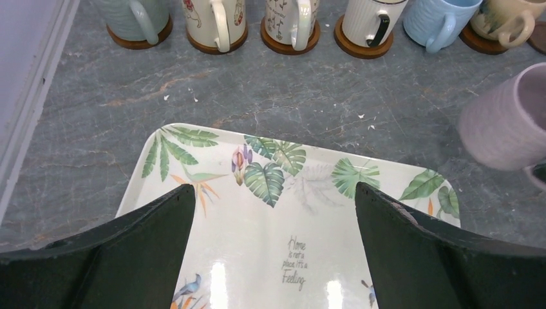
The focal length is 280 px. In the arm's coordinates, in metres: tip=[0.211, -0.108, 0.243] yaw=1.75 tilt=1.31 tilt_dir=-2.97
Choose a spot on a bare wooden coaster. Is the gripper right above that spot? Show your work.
Bare wooden coaster: at (364, 53)
Spot straight below the gripper: (264, 243)
Offset right in the image ≈ 0.171 m
Offset up in the image ≈ 0.323 m
Image right, in the arm's axes = (cos(yaw), sin(yaw)) = (cos(1.75), sin(1.75)) = (-0.178, 0.984)
Image up, in the arm's axes = (-sin(yaw), cos(yaw)) = (-0.984, -0.178)
Move = offset right × image right + offset up × image up = 0.171 × (-0.178, 0.984) + 0.323 × (-0.984, -0.178) = (-0.348, 0.111) m
New position = tip + move = (0.211, -0.108) + (-0.348, 0.111) = (-0.137, 0.003) m
Distance to move = √((-0.348)² + 0.111²) = 0.365 m
Lined up (within 0.02 m)? 0.365 ≥ 0.02, so no
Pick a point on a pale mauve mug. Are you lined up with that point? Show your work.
Pale mauve mug: at (501, 125)
Spot straight below the gripper: (264, 243)
Offset right in the image ≈ 0.251 m
Offset up in the image ≈ 0.107 m
Image right, in the arm's axes = (cos(yaw), sin(yaw)) = (cos(1.75), sin(1.75)) = (-0.178, 0.984)
Image up, in the arm's axes = (-sin(yaw), cos(yaw)) = (-0.984, -0.178)
Move = offset right × image right + offset up × image up = 0.251 × (-0.178, 0.984) + 0.107 × (-0.984, -0.178) = (-0.150, 0.228) m
New position = tip + move = (0.211, -0.108) + (-0.150, 0.228) = (0.061, 0.120) m
Distance to move = √((-0.150)² + 0.228²) = 0.273 m
Lined up (within 0.02 m)? 0.273 ≥ 0.02, so no
